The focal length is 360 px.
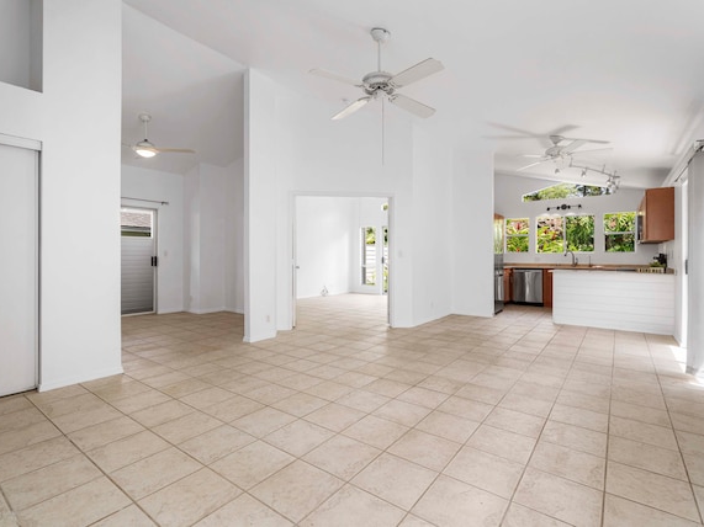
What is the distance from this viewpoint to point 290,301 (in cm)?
573

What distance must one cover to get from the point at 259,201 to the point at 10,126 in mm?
2530

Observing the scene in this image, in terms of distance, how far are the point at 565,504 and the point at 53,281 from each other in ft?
13.1

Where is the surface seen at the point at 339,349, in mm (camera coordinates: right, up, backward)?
(-152, -1081, -4559)

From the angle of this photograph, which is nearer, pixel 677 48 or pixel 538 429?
pixel 538 429

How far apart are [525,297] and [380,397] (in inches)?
270

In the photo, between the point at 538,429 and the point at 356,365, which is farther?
the point at 356,365

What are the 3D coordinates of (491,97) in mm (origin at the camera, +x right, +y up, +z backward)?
(1767, 2100, -4536)

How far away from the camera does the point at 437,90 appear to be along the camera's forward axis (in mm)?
4515

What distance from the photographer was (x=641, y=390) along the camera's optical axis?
3.12m

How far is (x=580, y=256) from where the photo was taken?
28.6ft

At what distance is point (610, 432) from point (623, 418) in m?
0.33

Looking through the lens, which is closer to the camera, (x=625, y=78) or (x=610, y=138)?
(x=625, y=78)

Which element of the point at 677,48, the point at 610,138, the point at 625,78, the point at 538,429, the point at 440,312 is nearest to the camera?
the point at 538,429

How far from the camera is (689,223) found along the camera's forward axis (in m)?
3.70

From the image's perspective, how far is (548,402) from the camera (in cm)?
288

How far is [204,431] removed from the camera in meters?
2.41

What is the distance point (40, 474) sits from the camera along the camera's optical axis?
1.94 m

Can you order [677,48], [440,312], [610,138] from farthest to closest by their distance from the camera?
[440,312] → [610,138] → [677,48]

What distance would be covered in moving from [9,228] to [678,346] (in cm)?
734

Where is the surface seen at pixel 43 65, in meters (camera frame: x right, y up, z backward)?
(-2.59, 1.66, -3.09)

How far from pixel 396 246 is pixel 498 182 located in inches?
215

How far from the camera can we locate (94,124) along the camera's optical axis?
3375 millimetres
